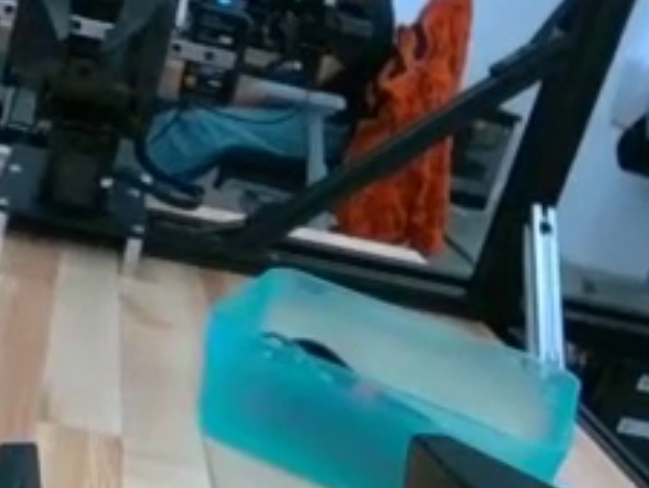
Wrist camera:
Depth check: is the point at (214, 140) in front of the table at (70, 454) from the camera's point of view?
no

Report the depth value at the tray at (387, 417).
approximately 46.6 centimeters

